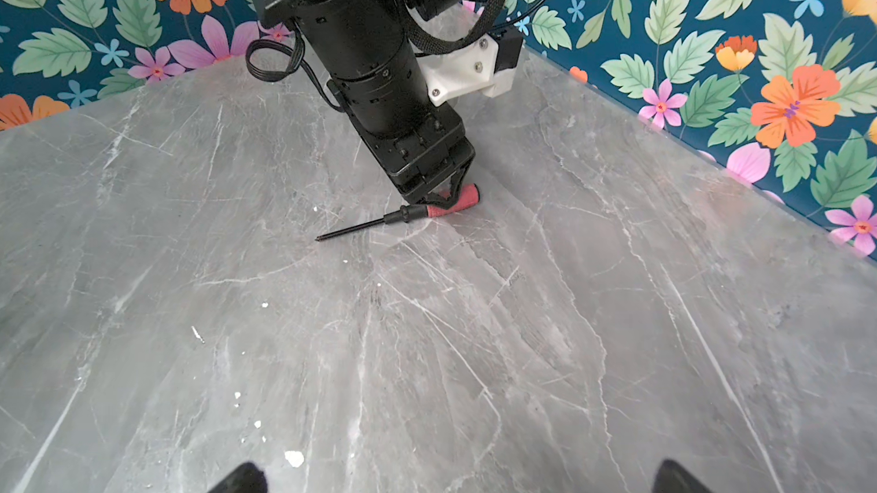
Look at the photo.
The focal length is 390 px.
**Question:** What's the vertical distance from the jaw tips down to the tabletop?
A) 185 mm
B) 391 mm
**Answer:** A

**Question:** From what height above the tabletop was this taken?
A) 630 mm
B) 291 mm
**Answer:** B

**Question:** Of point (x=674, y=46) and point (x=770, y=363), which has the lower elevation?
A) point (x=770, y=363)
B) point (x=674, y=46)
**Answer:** A

